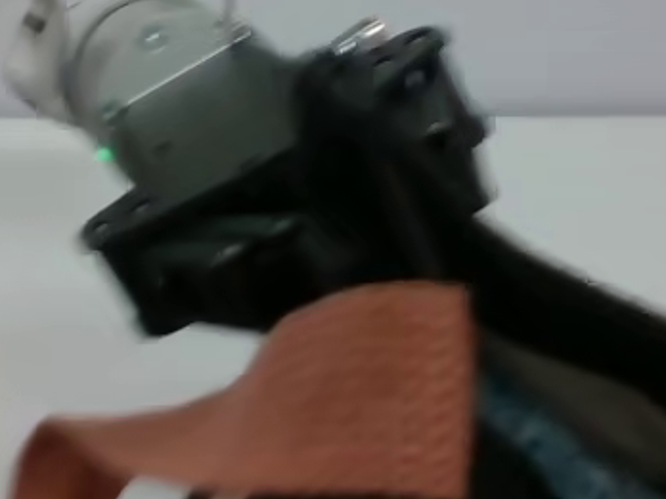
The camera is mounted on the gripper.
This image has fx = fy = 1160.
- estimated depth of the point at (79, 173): 743 mm
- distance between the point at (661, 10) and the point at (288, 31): 266 mm
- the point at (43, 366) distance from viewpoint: 584 mm
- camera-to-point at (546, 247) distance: 705 mm
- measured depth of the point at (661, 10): 828 mm
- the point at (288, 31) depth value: 799 mm
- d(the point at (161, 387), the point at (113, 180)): 205 mm
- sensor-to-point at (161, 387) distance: 576 mm
